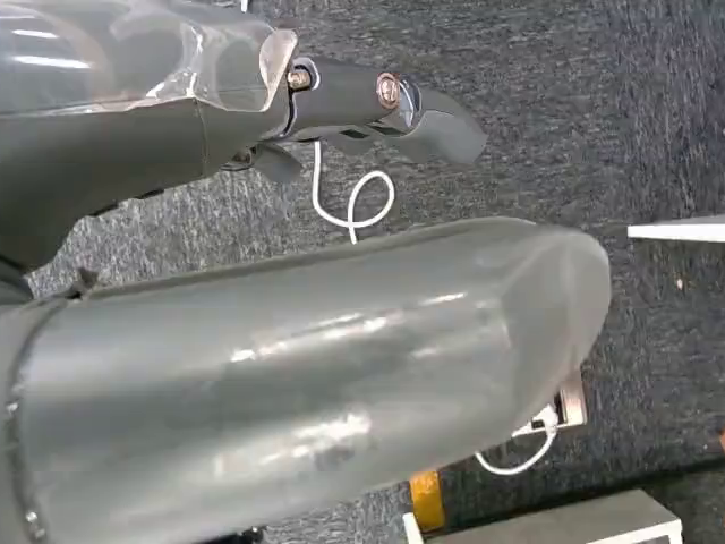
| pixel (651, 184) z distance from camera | 28.2 inches |
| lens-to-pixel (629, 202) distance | 28.2 inches |
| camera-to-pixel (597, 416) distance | 28.6 inches |
